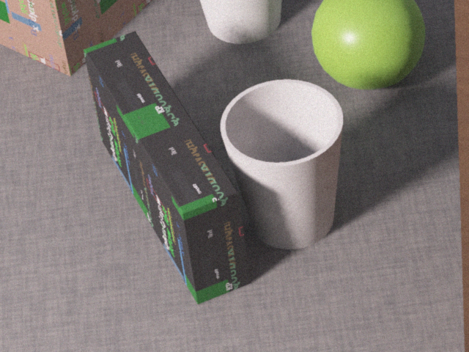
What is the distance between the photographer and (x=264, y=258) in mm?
1390

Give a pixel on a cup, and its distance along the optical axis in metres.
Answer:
[281, 136], 1.399 metres

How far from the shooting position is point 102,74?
1399 millimetres

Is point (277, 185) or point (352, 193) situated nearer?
point (277, 185)

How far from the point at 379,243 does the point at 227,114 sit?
0.134 meters

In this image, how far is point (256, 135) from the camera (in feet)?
4.563

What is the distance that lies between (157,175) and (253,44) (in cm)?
22.9

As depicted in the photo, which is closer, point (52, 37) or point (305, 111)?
point (305, 111)

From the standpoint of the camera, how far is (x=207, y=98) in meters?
1.500

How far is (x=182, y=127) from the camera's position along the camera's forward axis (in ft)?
4.450

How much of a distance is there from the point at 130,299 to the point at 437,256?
0.662 ft

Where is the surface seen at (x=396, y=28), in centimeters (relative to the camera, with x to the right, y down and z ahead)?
(11.0, -10.0, 144.2)

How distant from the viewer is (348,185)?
56.24 inches

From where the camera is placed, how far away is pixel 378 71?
4.756ft

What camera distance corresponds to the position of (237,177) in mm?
1359

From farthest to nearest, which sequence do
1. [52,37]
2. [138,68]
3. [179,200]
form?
[52,37] → [138,68] → [179,200]

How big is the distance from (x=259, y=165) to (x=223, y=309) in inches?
4.04

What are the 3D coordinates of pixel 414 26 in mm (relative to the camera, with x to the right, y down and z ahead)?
(123, -103, 1452)
